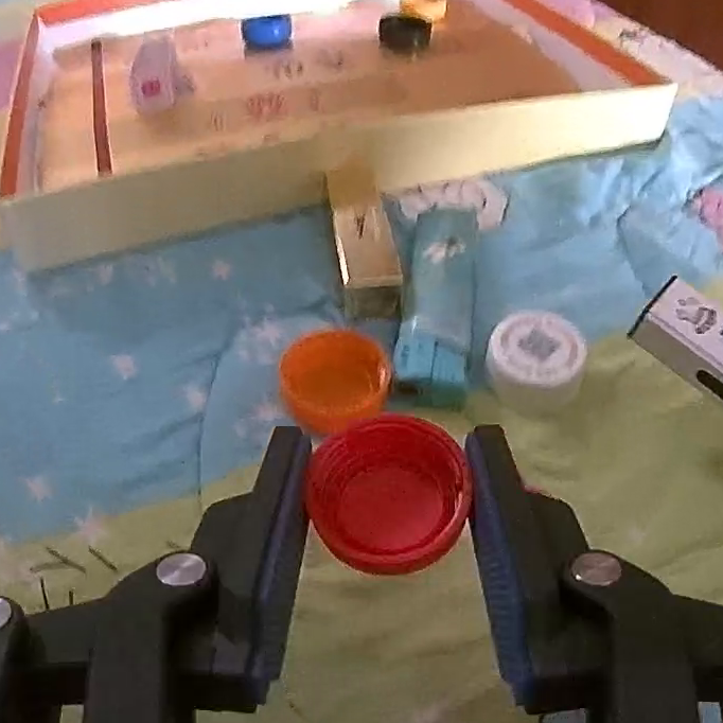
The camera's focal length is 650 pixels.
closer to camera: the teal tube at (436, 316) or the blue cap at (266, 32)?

The teal tube is nearer the lens.

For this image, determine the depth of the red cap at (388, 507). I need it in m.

Roughly 0.114 meters from the viewpoint.

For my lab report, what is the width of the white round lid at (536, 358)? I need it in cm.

The white round lid at (536, 358): about 2.9 centimeters.

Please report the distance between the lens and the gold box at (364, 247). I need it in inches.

It's about 8.2 inches away.

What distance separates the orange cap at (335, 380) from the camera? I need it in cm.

Maybe 18.0 centimeters.

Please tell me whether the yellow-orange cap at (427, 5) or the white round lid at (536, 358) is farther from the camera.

The yellow-orange cap is further.

